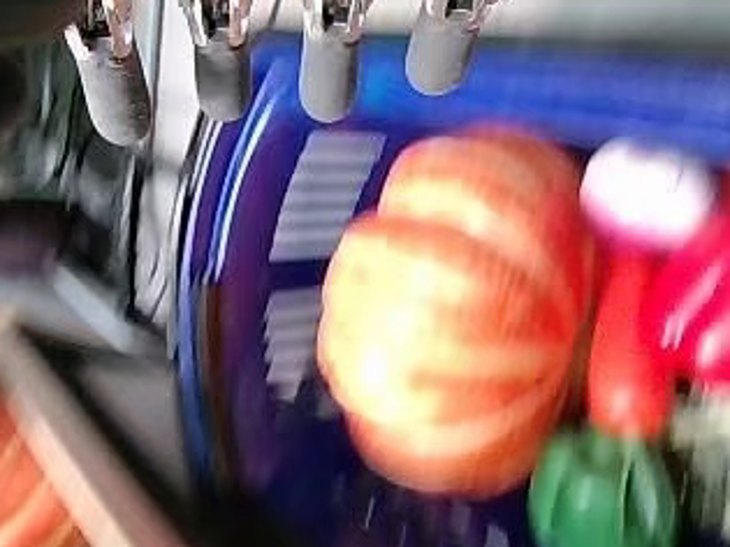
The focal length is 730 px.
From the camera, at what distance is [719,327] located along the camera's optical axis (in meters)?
0.355

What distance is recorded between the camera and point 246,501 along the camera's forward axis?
17.79 inches

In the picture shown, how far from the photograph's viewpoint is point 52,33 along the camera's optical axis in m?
0.060

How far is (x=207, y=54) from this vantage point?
16.0cm

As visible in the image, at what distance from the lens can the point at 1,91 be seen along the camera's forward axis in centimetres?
5.8

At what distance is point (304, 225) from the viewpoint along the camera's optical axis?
46.1cm

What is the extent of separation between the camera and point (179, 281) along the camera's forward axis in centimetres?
45.1

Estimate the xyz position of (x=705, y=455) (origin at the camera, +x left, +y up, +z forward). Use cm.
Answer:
(-18.5, -10.0, 42.9)

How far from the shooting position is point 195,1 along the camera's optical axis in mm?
145

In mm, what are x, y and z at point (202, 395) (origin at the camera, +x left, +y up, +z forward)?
(105, -78, 462)

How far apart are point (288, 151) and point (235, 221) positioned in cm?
5.2

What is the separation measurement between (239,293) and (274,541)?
0.151 metres

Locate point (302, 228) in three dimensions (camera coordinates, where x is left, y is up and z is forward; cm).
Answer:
(4.0, 2.9, 46.0)

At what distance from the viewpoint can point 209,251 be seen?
0.437 meters

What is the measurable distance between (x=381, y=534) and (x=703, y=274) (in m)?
0.243
